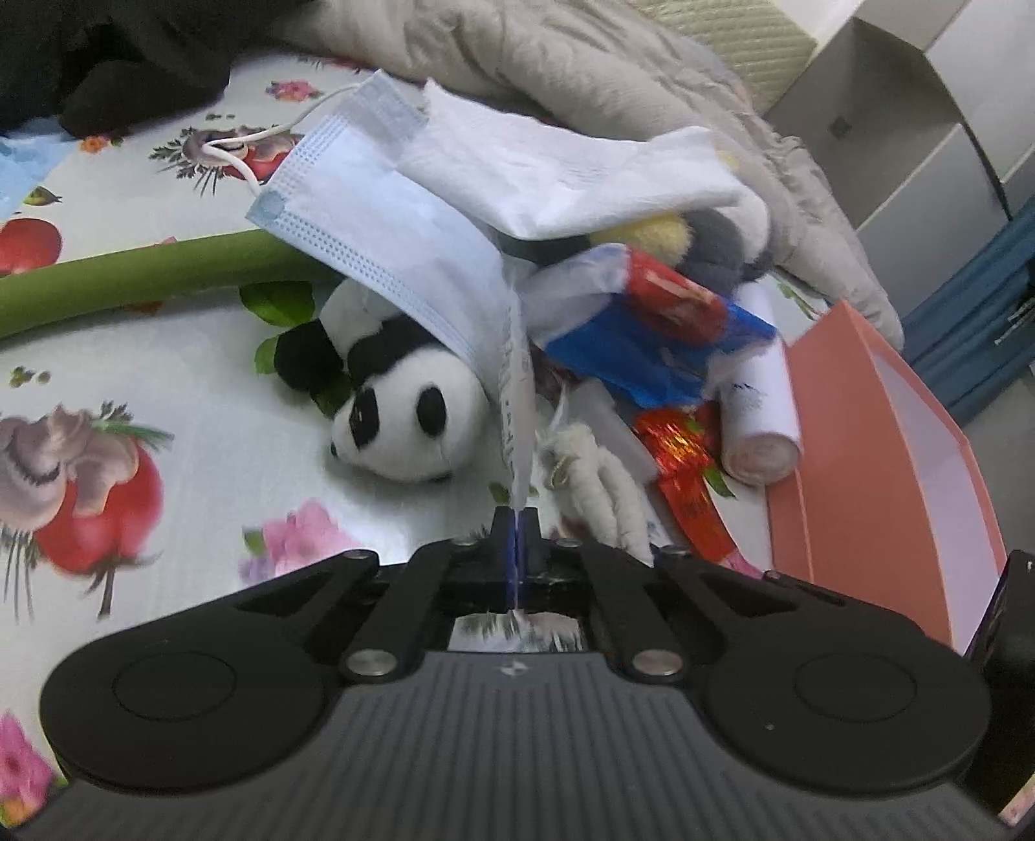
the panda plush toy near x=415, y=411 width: 5.8cm
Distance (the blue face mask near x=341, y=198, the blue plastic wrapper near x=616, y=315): 13.4cm
